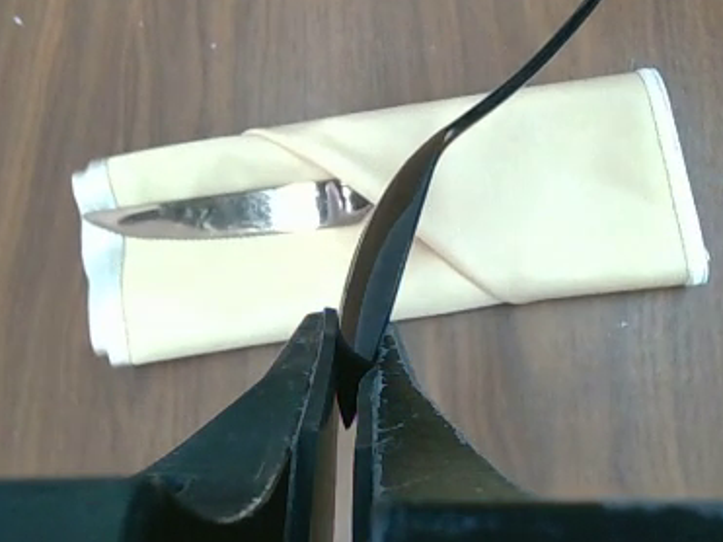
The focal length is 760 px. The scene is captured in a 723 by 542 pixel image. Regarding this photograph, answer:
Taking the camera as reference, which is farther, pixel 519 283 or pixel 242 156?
pixel 242 156

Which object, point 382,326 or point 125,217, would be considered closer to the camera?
point 382,326

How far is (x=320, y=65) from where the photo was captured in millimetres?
340

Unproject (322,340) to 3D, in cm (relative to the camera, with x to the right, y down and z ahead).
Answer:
(-0.6, 1.1, 12.9)

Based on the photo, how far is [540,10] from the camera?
33.2cm

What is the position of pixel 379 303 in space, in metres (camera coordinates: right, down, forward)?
(0.003, 0.005, 0.132)

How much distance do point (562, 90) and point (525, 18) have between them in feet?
0.160

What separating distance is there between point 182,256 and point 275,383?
0.740 feet

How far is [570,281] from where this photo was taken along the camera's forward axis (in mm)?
296

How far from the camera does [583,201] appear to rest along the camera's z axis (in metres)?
0.297

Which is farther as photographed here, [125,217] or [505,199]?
[125,217]

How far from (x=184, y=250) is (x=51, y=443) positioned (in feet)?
0.326

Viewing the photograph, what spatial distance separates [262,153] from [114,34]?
102 mm

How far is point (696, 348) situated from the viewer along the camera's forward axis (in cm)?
30.7

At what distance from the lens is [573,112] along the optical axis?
0.989ft

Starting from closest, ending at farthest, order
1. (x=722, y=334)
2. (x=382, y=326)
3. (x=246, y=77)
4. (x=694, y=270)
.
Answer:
(x=382, y=326)
(x=694, y=270)
(x=722, y=334)
(x=246, y=77)

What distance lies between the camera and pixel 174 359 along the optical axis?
1.087 feet

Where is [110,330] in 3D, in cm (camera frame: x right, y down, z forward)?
(-10.2, 2.4, 31.5)

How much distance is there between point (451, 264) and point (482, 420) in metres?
0.065

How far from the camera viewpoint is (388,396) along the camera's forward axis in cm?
10.3

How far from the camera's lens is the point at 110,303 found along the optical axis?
318 mm

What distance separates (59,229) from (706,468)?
0.958 feet

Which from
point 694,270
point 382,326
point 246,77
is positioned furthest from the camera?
point 246,77
